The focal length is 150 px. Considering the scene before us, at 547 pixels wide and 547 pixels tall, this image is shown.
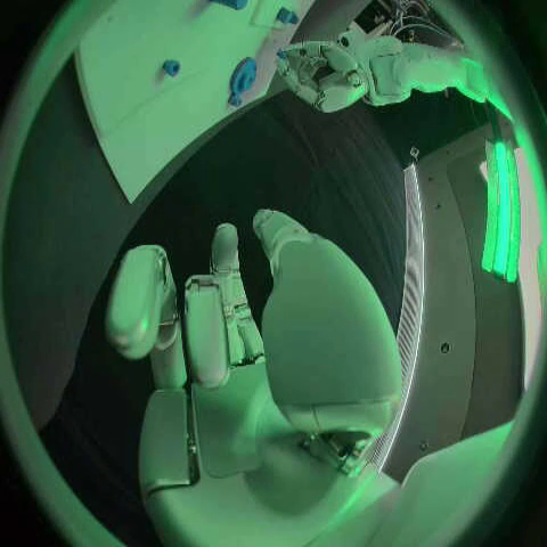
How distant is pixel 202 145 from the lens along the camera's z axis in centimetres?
25.6

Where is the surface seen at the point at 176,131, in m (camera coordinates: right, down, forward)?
(-0.133, -0.161, 0.157)

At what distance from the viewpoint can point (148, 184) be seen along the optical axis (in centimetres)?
17.7

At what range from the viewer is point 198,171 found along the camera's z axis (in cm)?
26.3

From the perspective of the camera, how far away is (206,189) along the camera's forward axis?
27.7 cm

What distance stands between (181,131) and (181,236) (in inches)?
5.82

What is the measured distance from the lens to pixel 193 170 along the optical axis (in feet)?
0.840

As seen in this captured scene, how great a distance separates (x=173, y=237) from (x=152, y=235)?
4.1cm

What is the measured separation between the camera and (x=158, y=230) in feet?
0.749

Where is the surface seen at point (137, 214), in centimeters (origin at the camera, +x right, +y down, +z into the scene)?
(-22.5, -7.9, 19.4)

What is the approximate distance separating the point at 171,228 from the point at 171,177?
80mm

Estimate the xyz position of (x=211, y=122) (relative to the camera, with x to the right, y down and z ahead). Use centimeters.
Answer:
(-10.7, -22.2, 21.6)

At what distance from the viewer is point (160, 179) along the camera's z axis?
7.87 inches

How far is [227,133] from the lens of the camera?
28.9 cm

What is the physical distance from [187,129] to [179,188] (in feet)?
0.314

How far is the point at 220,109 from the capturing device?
0.685ft

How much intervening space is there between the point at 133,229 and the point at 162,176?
9.0 cm
